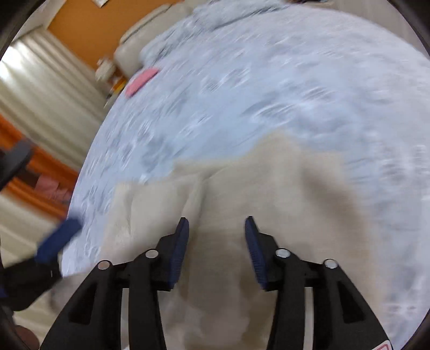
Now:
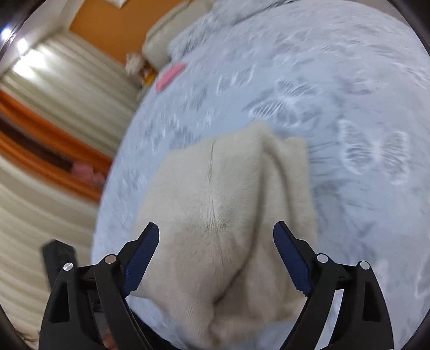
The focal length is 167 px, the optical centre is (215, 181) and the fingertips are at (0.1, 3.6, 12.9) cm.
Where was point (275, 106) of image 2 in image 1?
[287, 112]
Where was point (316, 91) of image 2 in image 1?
[333, 96]
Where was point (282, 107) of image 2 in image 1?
[296, 112]
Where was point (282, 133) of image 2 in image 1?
[305, 144]
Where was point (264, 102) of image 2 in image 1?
[271, 107]
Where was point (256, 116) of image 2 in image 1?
[263, 122]
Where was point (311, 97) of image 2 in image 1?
[329, 103]
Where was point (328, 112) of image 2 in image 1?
[352, 120]
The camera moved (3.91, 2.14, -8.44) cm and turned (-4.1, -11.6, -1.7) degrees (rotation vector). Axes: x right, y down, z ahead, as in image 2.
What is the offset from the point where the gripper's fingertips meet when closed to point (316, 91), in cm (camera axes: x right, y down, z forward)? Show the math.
Match in image 1: (333, 96)
Lens distortion: too large to triangulate
Depth by eye ≈ 21.3 cm
Right of the camera ≈ 16.9 cm
Down from the camera ≈ -15.1 cm
From the fingertips = (right, down, depth) - fingertips = (16.9, -15.1, 21.3) - (0.1, 3.6, 12.9) = (16.8, -18.7, 8.4) cm
Would the fingertips close on that exact spot? no
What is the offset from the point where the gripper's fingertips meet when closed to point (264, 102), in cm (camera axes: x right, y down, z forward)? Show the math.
Match in image 1: (271, 107)
Lens distortion: significant, but it mostly cancels in the depth
With the camera's turn undone = (271, 107) rotated by (4.1, 11.6, 1.7) degrees = (318, 86)
Parallax in x = 318 - 264 = 54 px
Pixels from centre = 318 - 215 = 103 px
Depth = (focal length * move right - pixels from centre * move ahead) / parallax = (167 * 3.91 - 103 * (-8.44)) / 54 = (652.97 - (-869.32)) / 54 = 1522.29 / 54 = 28.2 cm
Right of the camera ≈ 9.2 cm
Down from the camera ≈ -14.9 cm
From the fingertips = (right, down, depth) - fingertips = (9.2, -14.9, 28.2) - (0.1, 3.6, 12.9) = (9.1, -18.5, 15.3) cm
Would the fingertips close on that exact spot? no
